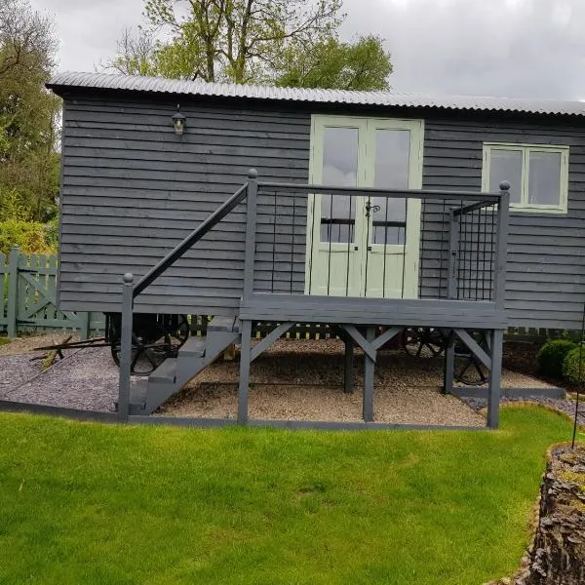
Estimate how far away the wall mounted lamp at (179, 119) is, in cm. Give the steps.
Opposite edges: (177, 104), (181, 135)
Physical size ≈ 38.8 cm
Size in pixels = √((181 − 177)² + (135 − 104)²) = 31 px
Focal length ≈ 550 px
Distance = focal length × physical size / size in pixels = 550 × 38.8 / 31 = 688.4 cm
